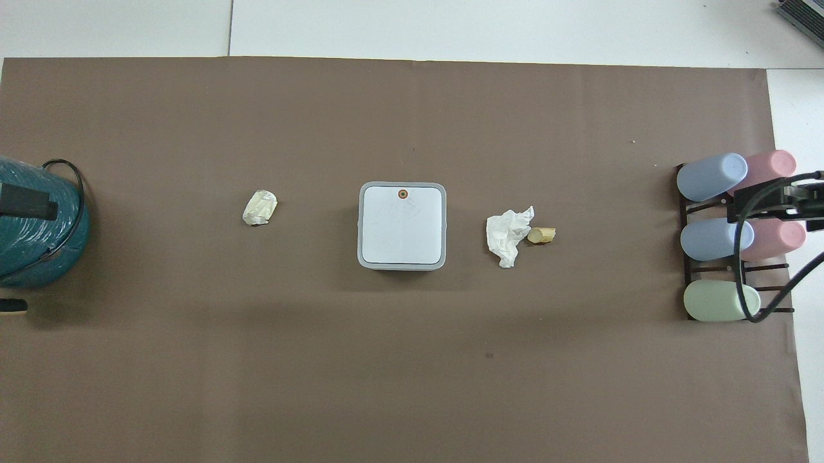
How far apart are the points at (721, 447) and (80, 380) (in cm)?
120.6
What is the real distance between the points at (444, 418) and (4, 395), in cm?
82.3
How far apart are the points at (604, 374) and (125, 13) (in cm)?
123.4
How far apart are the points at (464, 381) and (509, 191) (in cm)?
38.3
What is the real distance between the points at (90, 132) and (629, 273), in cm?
112.6
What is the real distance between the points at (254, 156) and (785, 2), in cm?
116.8
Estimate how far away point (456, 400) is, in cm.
83.8
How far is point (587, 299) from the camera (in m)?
0.862
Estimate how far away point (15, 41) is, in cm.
93.7
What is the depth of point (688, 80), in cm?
93.0
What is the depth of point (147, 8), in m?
0.946
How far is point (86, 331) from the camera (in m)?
0.846
